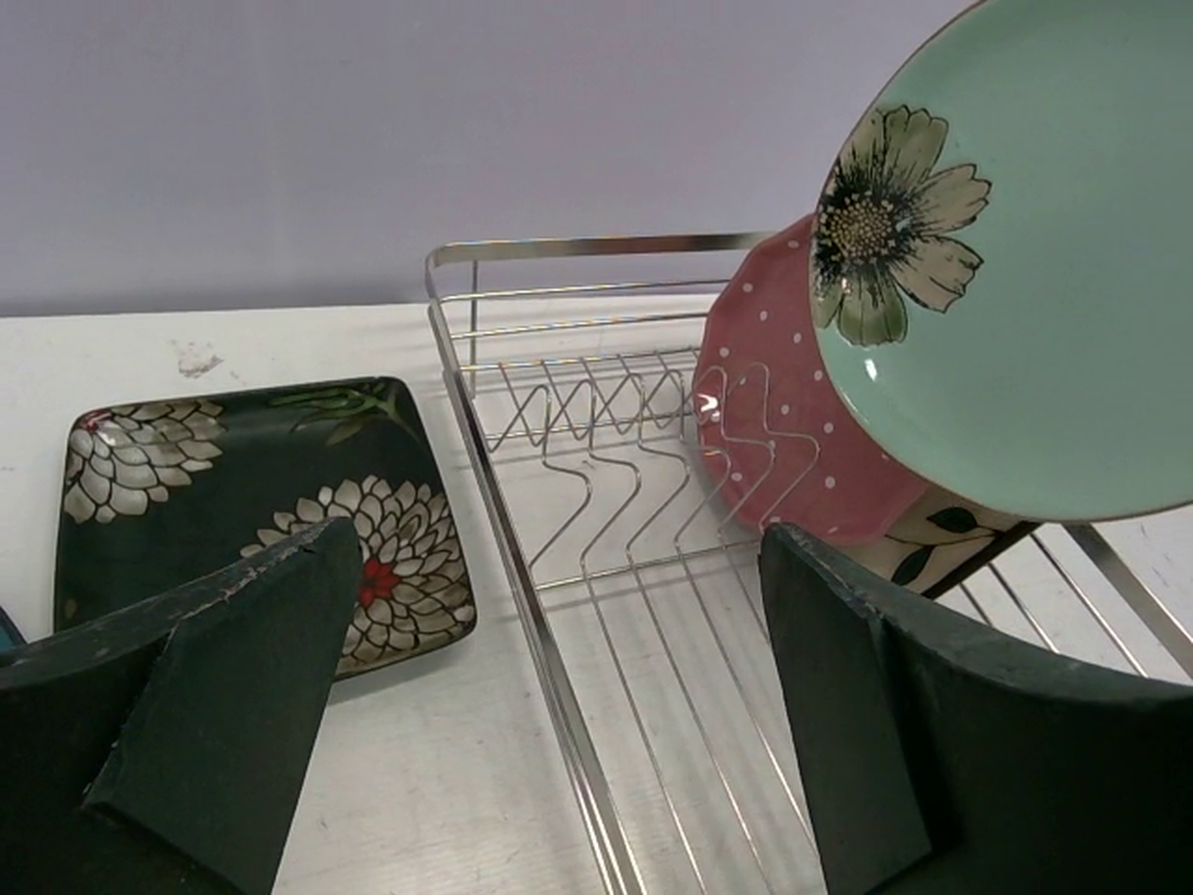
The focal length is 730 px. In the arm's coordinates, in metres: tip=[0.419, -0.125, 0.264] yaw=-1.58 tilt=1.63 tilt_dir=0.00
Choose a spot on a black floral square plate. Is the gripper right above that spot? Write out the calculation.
Black floral square plate: pixel (243, 504)
Where the gripper would land: (455, 857)
Offset right in the image ≈ -0.143 m
Offset up in the image ≈ 0.169 m
Image right, in the arm's axes = (cos(yaw), sin(yaw)) = (cos(-1.58), sin(-1.58)) = (-0.009, -1.000)
Image up, in the arm's axes = (-sin(yaw), cos(yaw)) = (1.000, -0.009)
Move = offset right × image right + offset up × image up = -0.143 × (-0.009, -1.000) + 0.169 × (1.000, -0.009) = (0.170, 0.141) m
New position = tip + move = (0.419, -0.125) + (0.170, 0.141) = (0.589, 0.016) m
Distance to move = √(0.170² + 0.141²) = 0.221 m
Lined up (within 0.02 m)? 0.221 ≥ 0.02, so no
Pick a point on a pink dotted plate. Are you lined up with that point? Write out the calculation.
Pink dotted plate: pixel (802, 448)
Where the gripper would land: (455, 857)
Offset right in the image ≈ 0.174 m
Offset up in the image ≈ 0.213 m
Image right, in the arm's axes = (cos(yaw), sin(yaw)) = (cos(-1.58), sin(-1.58)) = (-0.009, -1.000)
Image up, in the arm's axes = (-sin(yaw), cos(yaw)) = (1.000, -0.009)
Move = offset right × image right + offset up × image up = 0.174 × (-0.009, -1.000) + 0.213 × (1.000, -0.009) = (0.211, -0.176) m
New position = tip + move = (0.419, -0.125) + (0.211, -0.176) = (0.630, -0.301) m
Distance to move = √(0.211² + (-0.176)²) = 0.275 m
Lined up (within 0.02 m)? 0.275 ≥ 0.02, so no
